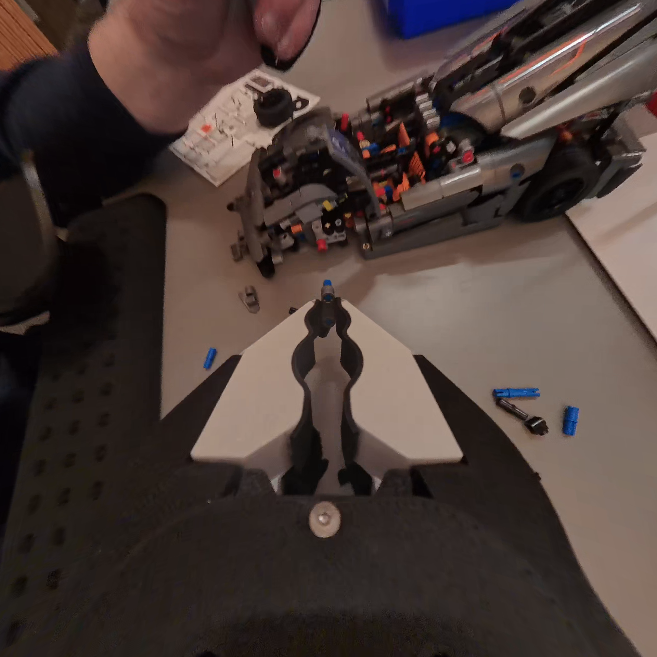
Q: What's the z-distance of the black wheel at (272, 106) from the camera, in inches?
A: 11.7 in
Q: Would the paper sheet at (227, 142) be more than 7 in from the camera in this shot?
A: Yes
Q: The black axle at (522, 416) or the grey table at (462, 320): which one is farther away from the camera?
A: The grey table
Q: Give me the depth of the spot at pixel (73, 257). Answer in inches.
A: 10.0 in
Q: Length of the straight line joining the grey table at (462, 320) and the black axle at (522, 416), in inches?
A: 2.6 in
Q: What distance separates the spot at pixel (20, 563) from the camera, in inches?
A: 6.6 in
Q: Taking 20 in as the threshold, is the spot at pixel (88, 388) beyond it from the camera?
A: No
